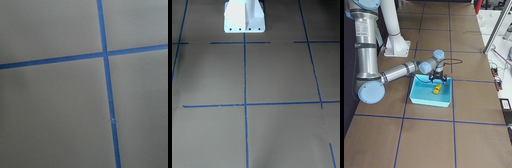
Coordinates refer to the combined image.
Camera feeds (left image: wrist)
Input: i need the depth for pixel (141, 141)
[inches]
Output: 13.6 inches
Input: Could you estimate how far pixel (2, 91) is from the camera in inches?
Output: 14.4 inches
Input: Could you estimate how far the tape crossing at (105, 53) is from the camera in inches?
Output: 13.6 inches
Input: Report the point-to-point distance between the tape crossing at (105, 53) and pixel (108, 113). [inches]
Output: 4.7 inches
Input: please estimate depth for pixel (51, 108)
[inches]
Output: 14.1 inches
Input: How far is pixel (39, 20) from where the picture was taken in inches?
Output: 14.0 inches
